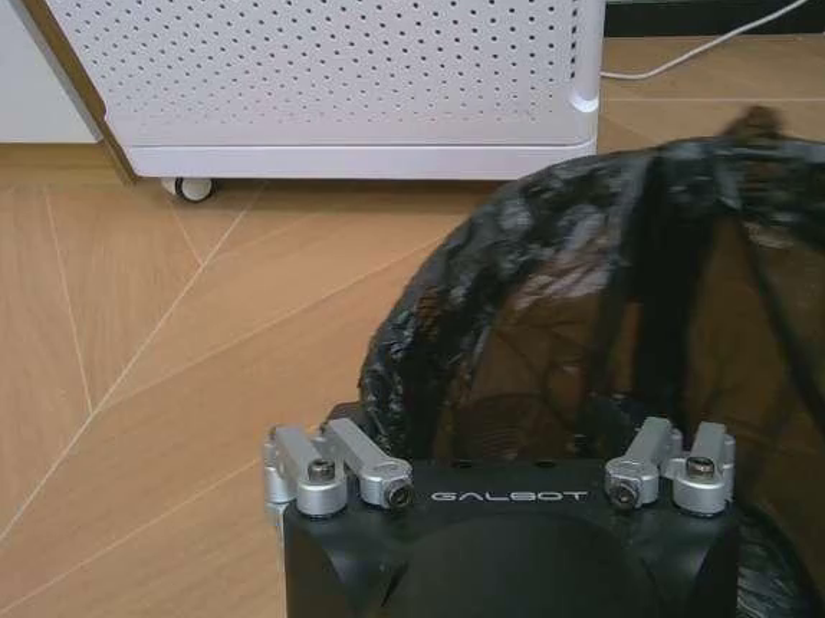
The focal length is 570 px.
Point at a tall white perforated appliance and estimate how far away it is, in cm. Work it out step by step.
Pixel: (260, 51)
Endpoints: (76, 53), (600, 53)
Span in pixels = 600 - 76 = 524 px
Physical span ~ 57.2 cm
Distance from the camera = focal length * physical span / span in pixels = 570 * 57.2 / 524 = 62.2 cm
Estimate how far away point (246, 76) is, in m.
0.61
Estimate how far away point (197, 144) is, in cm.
68.9
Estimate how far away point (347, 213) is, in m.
0.69
